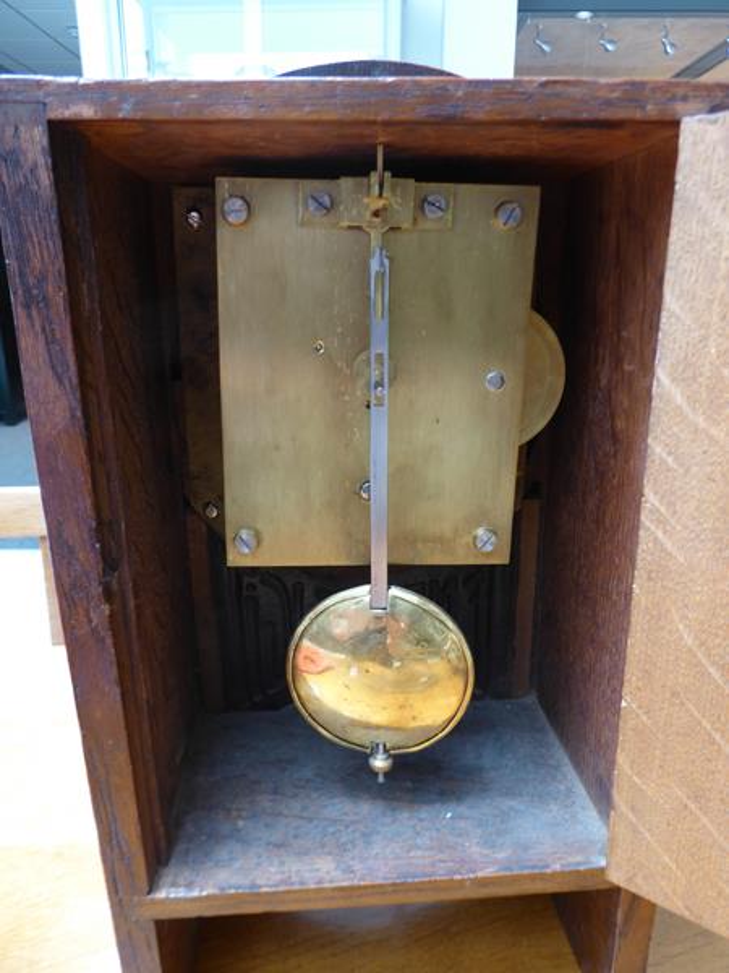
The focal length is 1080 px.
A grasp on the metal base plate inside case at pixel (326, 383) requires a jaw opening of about 12 cm.
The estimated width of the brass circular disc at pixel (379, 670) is 7 cm.
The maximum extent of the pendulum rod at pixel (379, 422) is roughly 14 cm.
